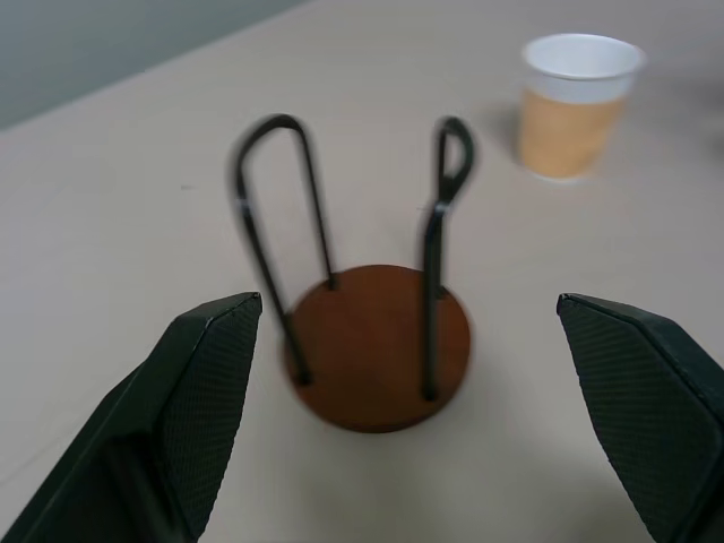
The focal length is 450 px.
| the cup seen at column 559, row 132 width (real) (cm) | 6.4 |
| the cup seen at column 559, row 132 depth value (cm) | 30.4 |
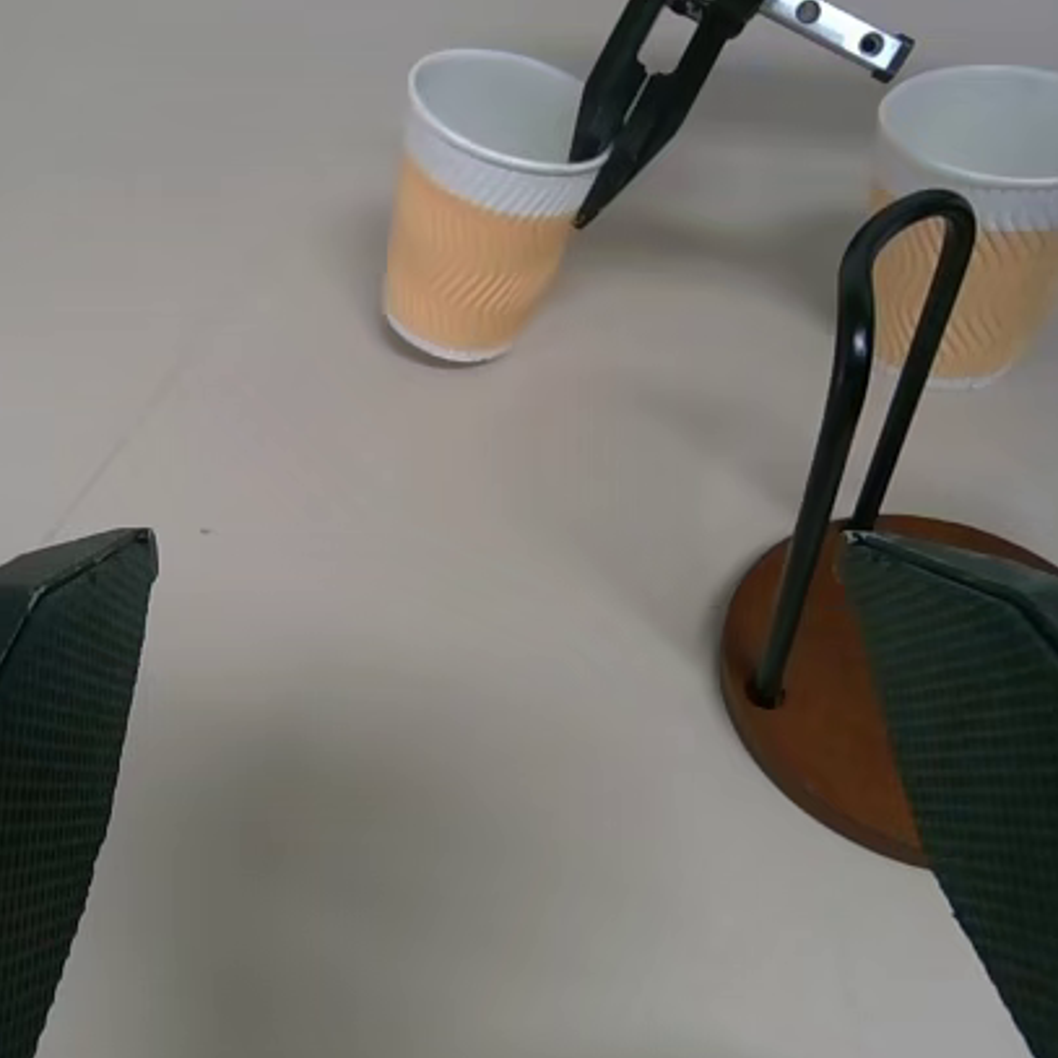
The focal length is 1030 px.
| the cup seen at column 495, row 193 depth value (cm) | 31.7 |
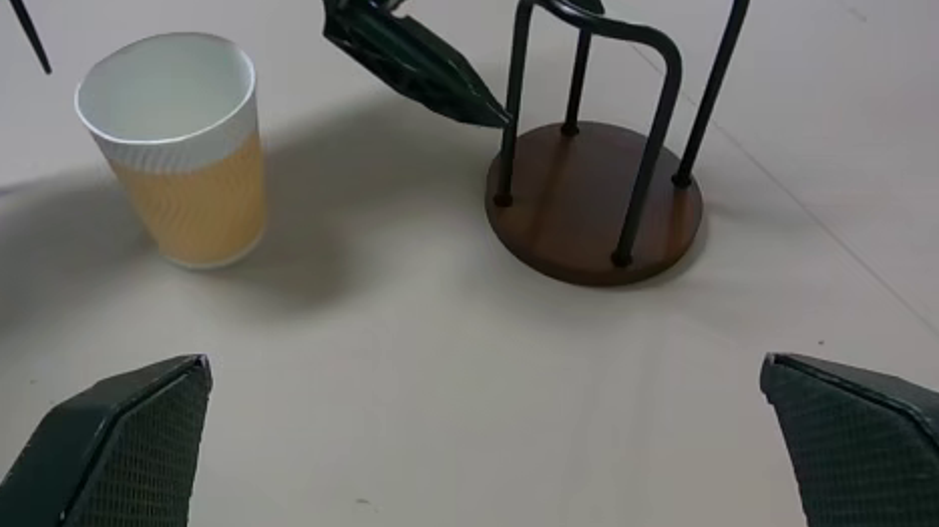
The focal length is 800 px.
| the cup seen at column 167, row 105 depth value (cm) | 35.6 |
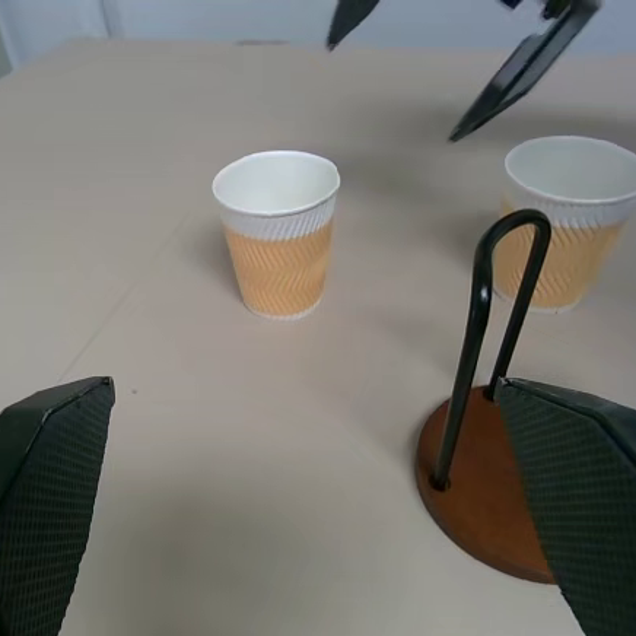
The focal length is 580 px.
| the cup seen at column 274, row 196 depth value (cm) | 36.2 |
